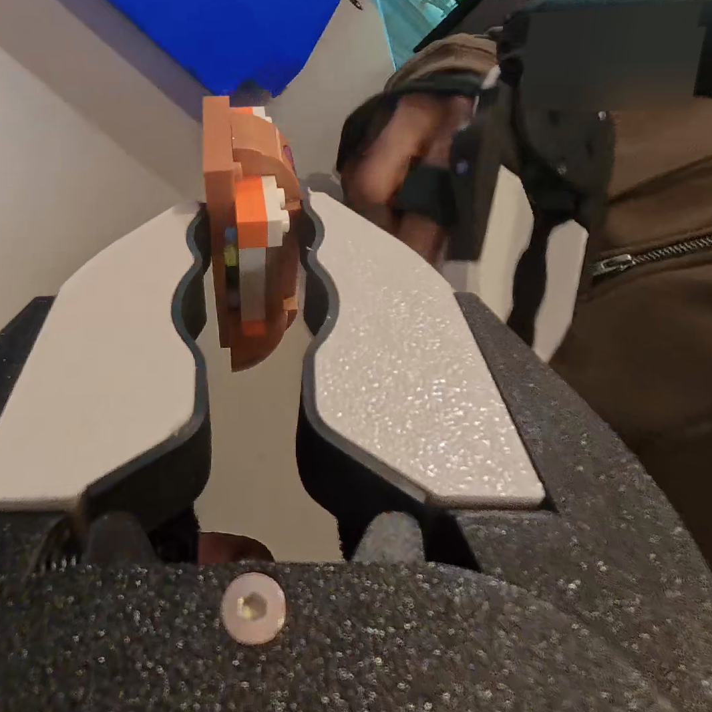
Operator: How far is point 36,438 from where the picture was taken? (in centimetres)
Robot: 6.7
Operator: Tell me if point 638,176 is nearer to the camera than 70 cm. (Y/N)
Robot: Y
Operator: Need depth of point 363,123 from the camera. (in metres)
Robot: 0.261
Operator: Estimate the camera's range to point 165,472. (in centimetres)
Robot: 7.1
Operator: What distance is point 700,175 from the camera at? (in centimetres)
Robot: 35.1
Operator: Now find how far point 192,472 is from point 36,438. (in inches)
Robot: 0.8
